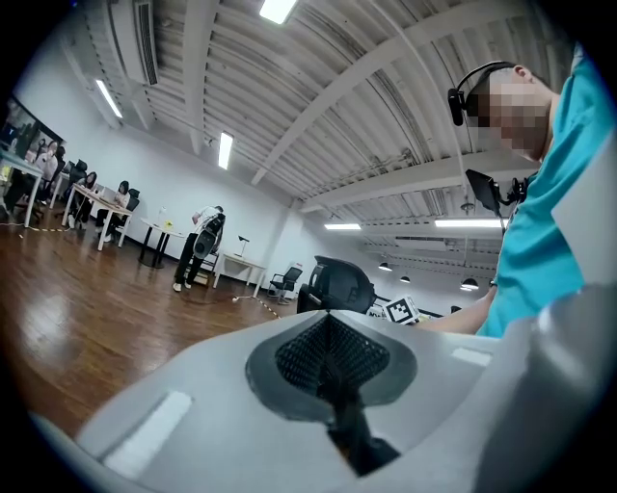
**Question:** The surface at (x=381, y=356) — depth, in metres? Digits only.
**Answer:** 0.059

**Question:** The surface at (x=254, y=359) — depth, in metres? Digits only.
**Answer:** 0.054

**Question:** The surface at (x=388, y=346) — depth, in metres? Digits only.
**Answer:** 0.059

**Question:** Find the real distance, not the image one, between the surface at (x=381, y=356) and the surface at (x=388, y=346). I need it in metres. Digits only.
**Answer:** 0.007

